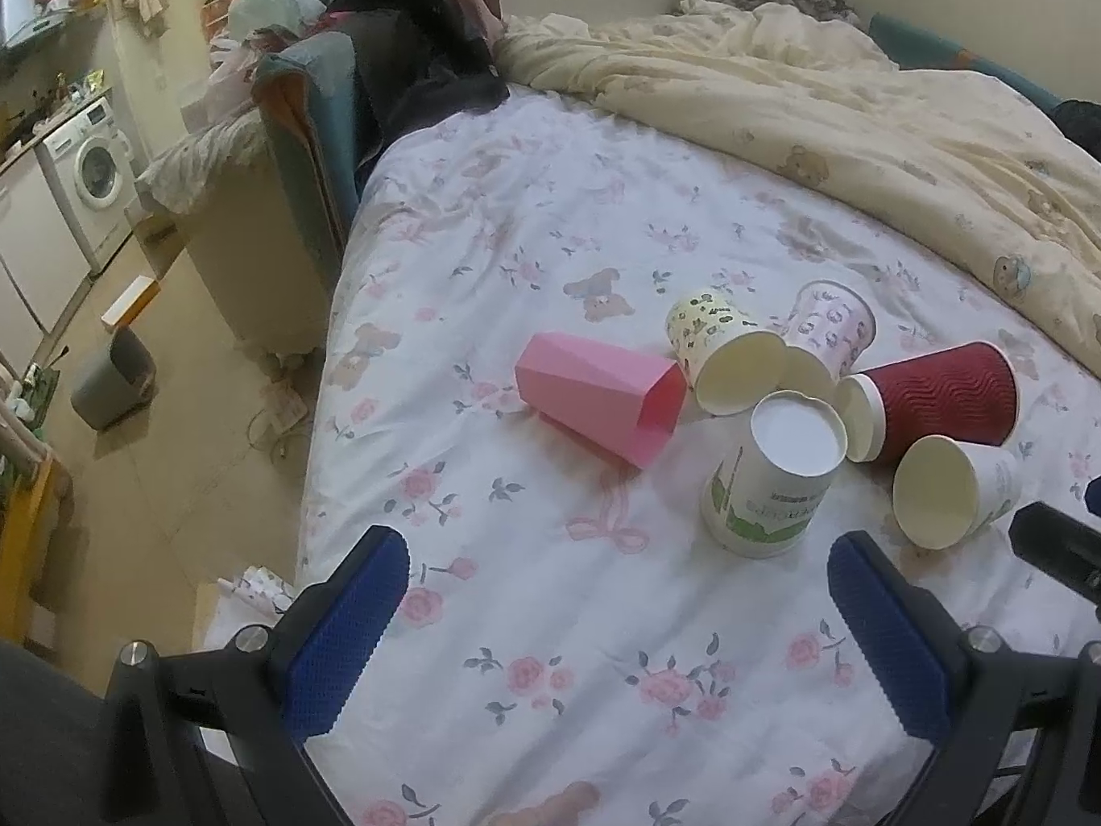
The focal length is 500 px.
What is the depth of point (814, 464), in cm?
22.1
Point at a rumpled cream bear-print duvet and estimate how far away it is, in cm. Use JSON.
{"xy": [895, 139], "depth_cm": 56.0}
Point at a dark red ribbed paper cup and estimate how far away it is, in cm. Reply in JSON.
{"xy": [935, 394], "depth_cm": 27.5}
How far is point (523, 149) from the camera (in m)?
0.58
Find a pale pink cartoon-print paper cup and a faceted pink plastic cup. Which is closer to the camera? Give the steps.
Pale pink cartoon-print paper cup: at (832, 325), depth ≈ 32.1 cm
Faceted pink plastic cup: at (598, 394), depth ≈ 27.7 cm
Depths: 27.7 < 32.1
Answer: faceted pink plastic cup
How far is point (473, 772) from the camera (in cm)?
16.6
